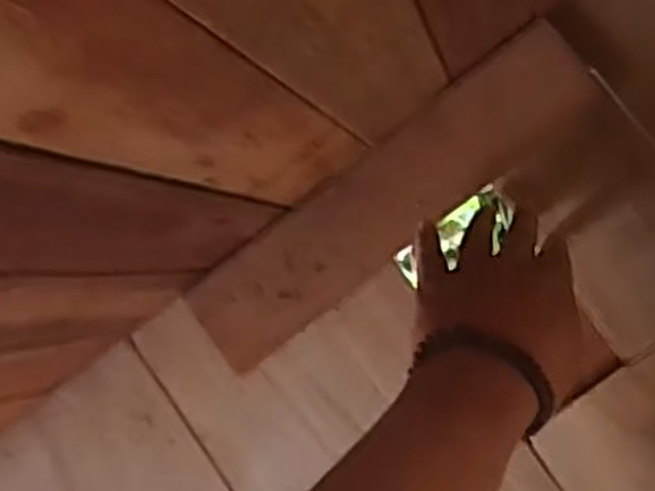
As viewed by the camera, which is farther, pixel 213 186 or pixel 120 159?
pixel 213 186

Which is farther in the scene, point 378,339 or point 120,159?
point 378,339

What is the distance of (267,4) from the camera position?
0.975 ft

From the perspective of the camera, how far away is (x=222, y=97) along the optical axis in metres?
0.349

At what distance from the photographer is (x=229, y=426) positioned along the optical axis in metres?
0.605

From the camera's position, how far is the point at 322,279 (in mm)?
583

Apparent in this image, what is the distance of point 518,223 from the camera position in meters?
0.548

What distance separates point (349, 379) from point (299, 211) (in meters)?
0.112

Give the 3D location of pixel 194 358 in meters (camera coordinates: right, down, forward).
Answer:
(-0.086, 0.074, 0.616)

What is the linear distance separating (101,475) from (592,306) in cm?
33.8

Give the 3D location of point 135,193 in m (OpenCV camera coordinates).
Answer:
(-0.079, -0.022, 0.382)

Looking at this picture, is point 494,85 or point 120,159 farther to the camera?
point 494,85

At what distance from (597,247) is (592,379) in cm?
8.1

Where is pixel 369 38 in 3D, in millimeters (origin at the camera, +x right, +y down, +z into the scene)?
(18, -89, 389)

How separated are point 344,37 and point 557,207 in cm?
24.6

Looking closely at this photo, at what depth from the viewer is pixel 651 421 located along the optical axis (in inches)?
21.54

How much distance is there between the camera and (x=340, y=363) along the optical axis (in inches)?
23.34

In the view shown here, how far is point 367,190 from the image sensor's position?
57.4cm

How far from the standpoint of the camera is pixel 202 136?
0.370 meters

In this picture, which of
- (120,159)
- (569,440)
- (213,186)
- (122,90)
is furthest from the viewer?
(569,440)

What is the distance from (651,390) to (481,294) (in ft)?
0.491

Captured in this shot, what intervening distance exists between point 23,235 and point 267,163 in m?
0.147

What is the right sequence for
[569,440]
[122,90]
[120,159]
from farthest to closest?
[569,440]
[120,159]
[122,90]
